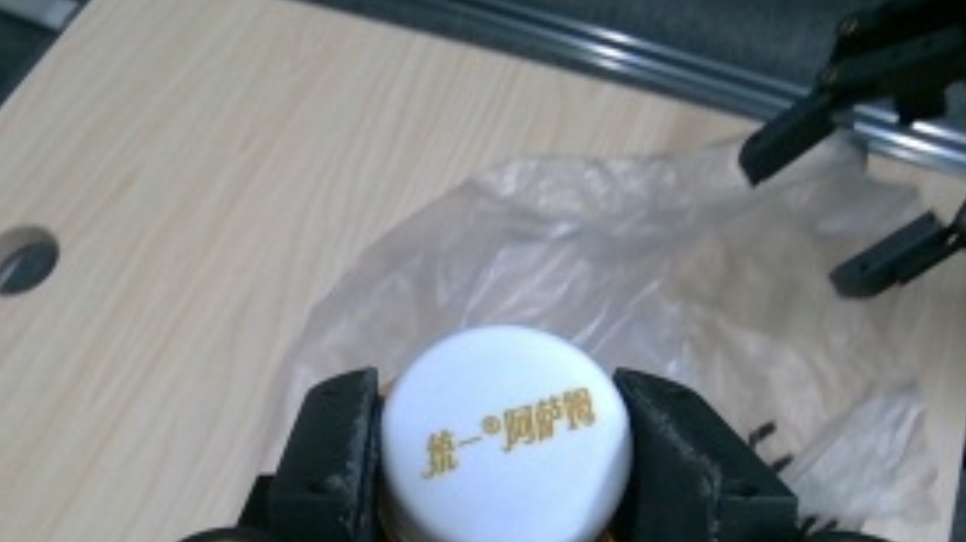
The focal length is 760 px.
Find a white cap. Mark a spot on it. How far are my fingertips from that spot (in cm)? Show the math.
Where the fingertips would meet: pixel (499, 428), depth ≈ 11.2 cm
White cap: pixel (505, 456), depth ≈ 9.0 cm
Forward = object depth - fingertip depth = 9.0 - 11.2 = -2.2 cm
Right of the fingertips ≈ -0.1 cm
Down from the fingertips ≈ 0.2 cm
Distance = √(forward² + right² + down²) = √((-2.2)² + (-0.1)² + 0.2²) = 2.2 cm
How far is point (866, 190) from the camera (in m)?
0.396
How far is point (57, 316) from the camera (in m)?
0.425
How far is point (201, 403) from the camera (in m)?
0.398
